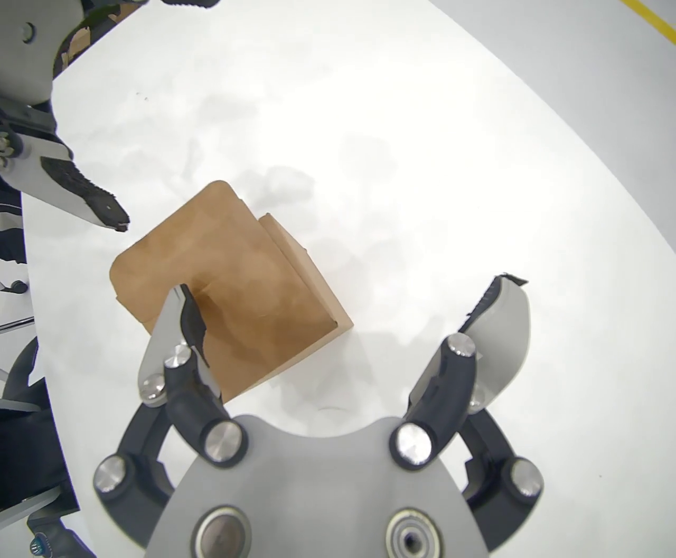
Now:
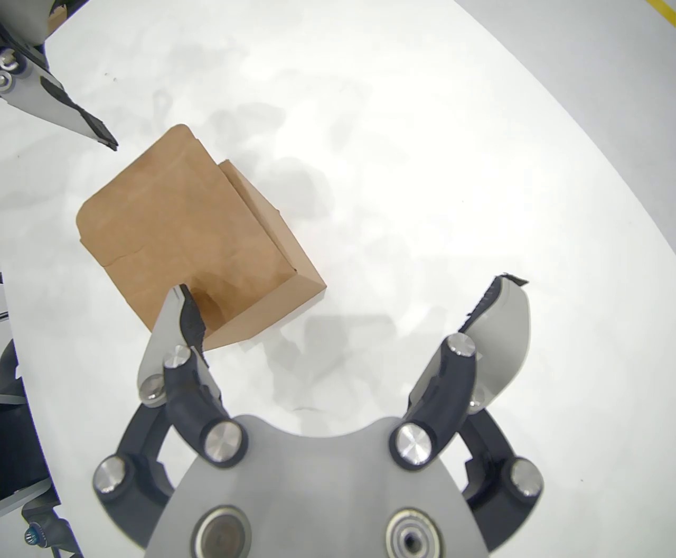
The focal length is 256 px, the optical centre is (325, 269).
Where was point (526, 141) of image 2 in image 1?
[534, 155]
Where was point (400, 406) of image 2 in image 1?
hidden
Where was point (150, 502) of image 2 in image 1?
on the gripper
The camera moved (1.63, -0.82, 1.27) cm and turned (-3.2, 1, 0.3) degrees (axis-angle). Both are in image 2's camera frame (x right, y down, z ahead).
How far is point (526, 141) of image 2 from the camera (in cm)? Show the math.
In image 1: (534, 155)
Lens distortion: too large to triangulate
Depth ≈ 19.0 cm
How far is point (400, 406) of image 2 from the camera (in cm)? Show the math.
In image 1: hidden, so can't triangulate
Depth ≈ 18.4 cm
